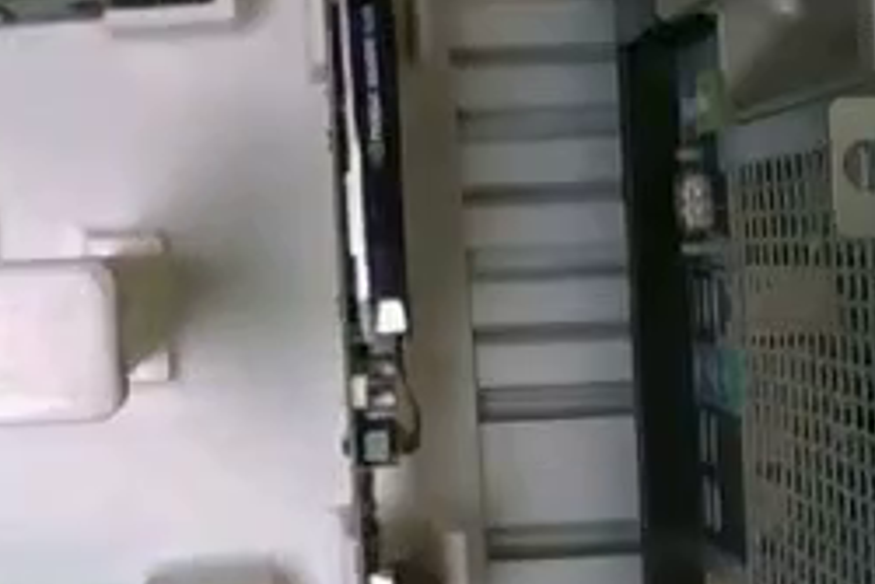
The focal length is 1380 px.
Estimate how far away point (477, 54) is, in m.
0.395
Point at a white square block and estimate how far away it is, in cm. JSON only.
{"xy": [36, 358], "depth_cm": 24.2}
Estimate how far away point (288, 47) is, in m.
0.387
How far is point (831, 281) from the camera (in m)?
0.272
